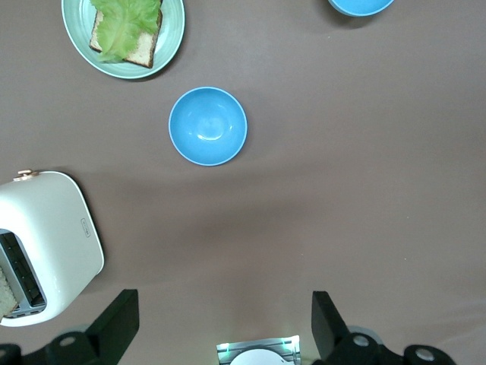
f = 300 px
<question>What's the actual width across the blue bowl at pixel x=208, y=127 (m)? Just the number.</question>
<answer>0.137</answer>
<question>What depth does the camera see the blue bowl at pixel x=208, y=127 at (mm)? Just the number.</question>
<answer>550</answer>
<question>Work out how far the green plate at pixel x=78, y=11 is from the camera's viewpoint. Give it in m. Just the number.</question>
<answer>0.491</answer>
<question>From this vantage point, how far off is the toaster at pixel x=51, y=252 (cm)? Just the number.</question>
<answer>46.3</answer>
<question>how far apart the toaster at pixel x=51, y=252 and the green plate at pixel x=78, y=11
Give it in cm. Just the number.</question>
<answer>40.1</answer>
